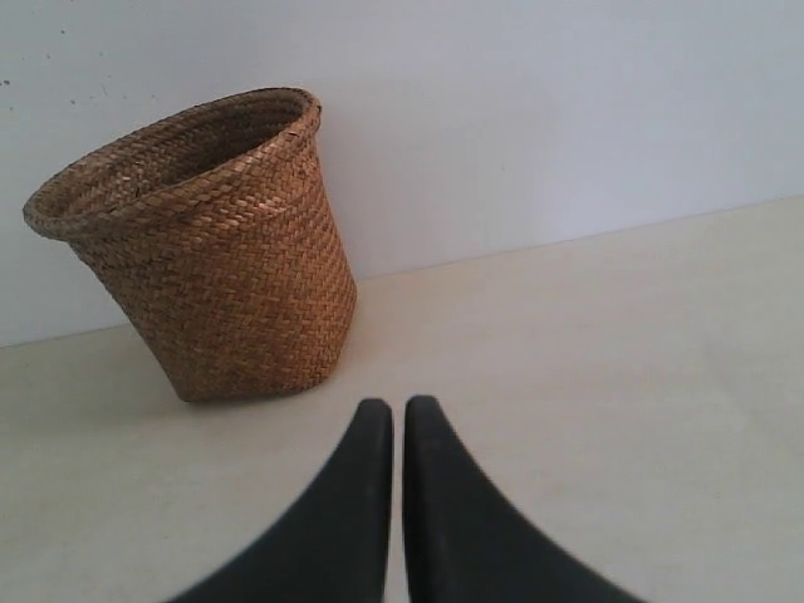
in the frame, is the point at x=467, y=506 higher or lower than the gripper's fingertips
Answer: lower
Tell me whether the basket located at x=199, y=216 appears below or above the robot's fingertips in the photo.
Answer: above
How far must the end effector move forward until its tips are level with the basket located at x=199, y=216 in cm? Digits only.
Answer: 35.8
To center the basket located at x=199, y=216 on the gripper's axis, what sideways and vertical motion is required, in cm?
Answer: 14.8 to the left / 4.9 down
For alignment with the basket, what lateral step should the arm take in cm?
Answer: 14.8 to the left
